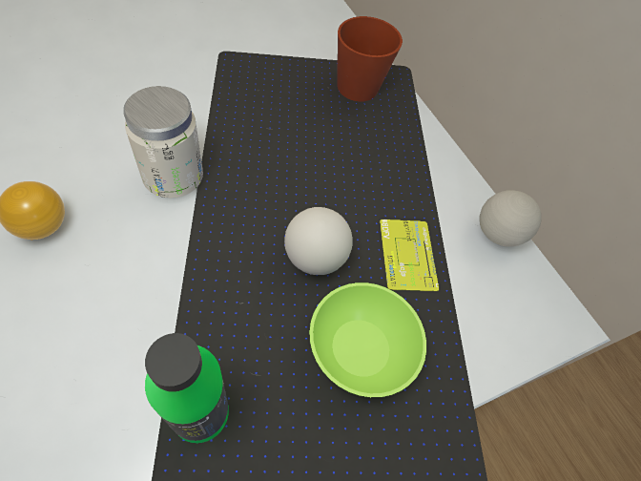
(1) Could you estimate how far the ball seen at (510, 218) is from the camera (cm)?
Solution: Around 46.5 cm.
(2) Could you estimate how far pixel (368, 288) is from the camera (cm)?
Solution: Around 42.4 cm.
(3) Could you estimate how far the bowl seen at (367, 340) is from the camera (cm)?
Solution: Around 42.7 cm.
(4) Could you estimate how far pixel (318, 265) is from the camera (cm)?
Solution: Around 41.9 cm.
